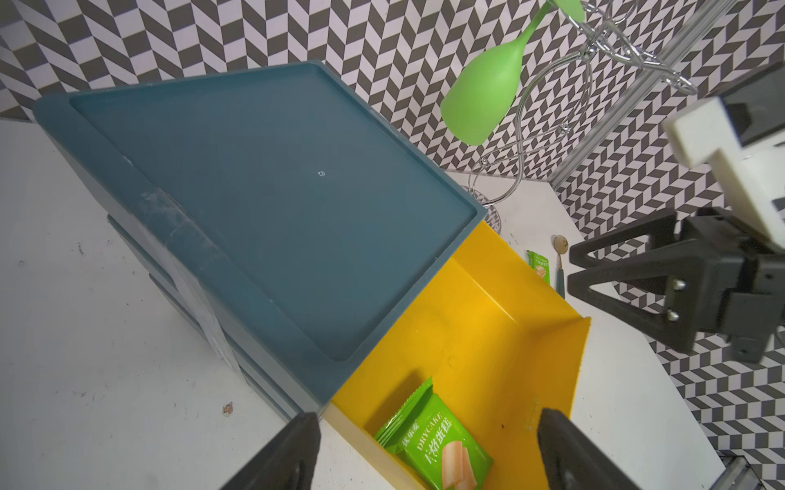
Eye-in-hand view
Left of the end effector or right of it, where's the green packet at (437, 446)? Right.
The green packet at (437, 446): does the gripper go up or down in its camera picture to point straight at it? Down.
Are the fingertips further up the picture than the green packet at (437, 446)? Yes.
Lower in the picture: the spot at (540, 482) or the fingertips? The spot at (540, 482).
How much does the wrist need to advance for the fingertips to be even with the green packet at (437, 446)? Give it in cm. 6.3 centimeters.
